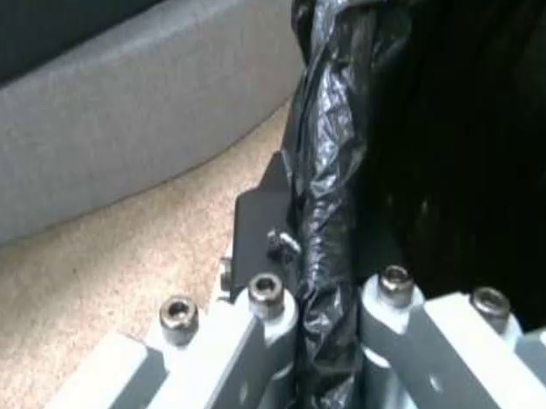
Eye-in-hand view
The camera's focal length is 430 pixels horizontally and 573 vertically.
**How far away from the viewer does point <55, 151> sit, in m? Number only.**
0.479

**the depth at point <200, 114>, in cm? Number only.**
55.4

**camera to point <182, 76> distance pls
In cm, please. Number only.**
51.0

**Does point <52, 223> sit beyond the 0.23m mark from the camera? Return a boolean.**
True

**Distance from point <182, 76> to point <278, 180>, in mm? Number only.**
412

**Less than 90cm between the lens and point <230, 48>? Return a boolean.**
True

